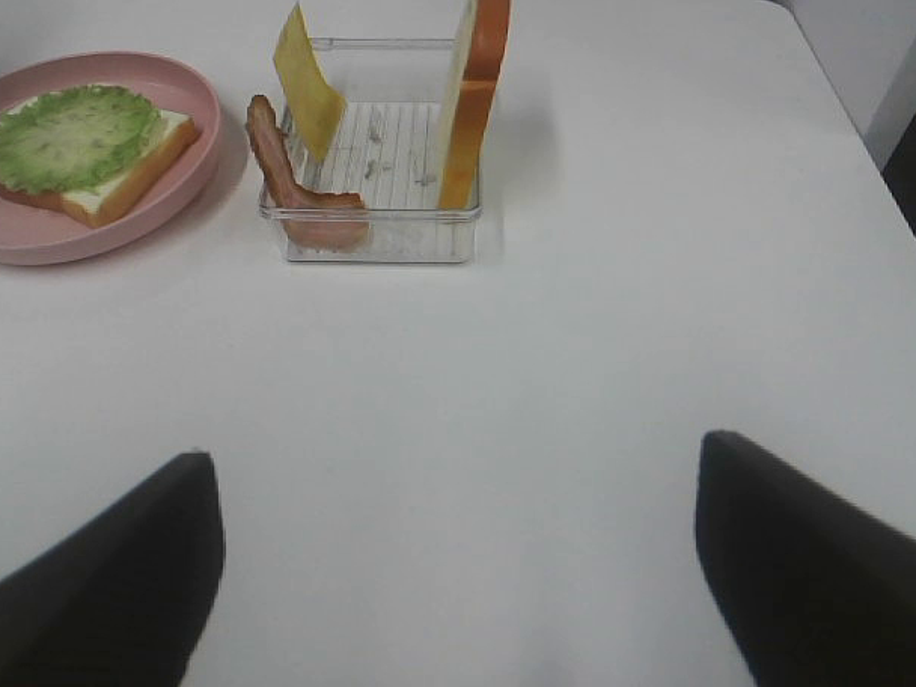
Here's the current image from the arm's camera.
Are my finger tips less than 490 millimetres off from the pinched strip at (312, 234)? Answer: Yep.
